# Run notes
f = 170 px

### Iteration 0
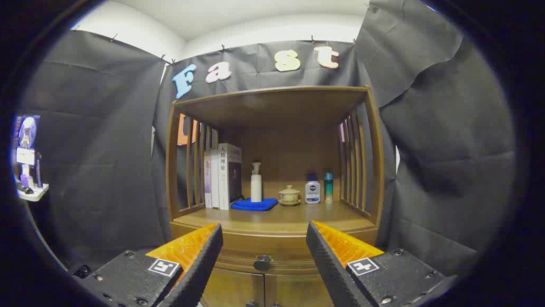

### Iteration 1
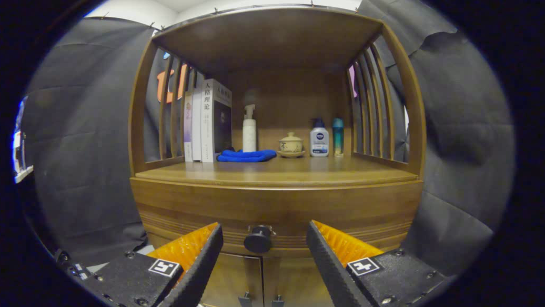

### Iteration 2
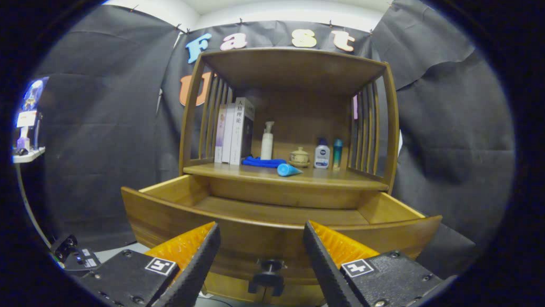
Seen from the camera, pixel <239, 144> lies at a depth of 55.9 cm.
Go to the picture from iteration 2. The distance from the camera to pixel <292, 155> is 61.8 cm.
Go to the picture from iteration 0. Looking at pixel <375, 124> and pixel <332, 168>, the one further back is pixel <332, 168>.
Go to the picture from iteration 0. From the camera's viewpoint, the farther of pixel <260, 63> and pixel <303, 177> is pixel <260, 63>.
